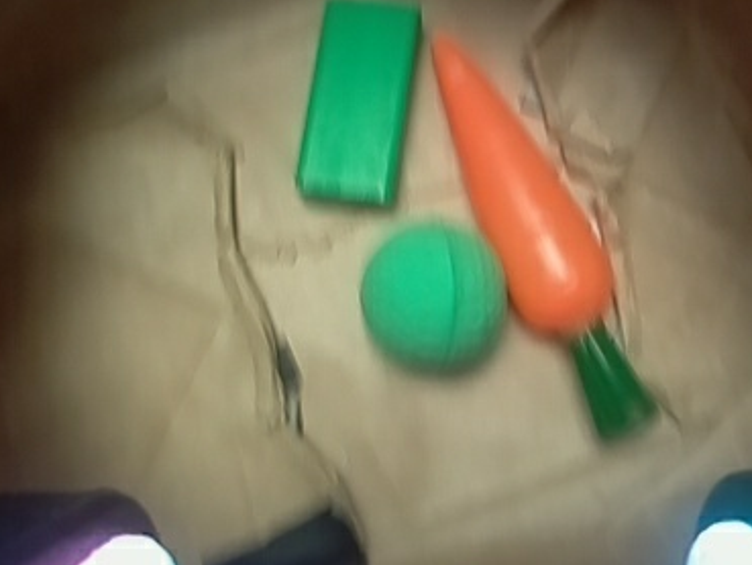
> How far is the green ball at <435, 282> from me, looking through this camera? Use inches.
6.9
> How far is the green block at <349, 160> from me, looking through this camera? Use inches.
7.7
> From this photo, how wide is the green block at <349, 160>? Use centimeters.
3.0
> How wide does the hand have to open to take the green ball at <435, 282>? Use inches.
1.5
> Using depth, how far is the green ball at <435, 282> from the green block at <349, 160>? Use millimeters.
49
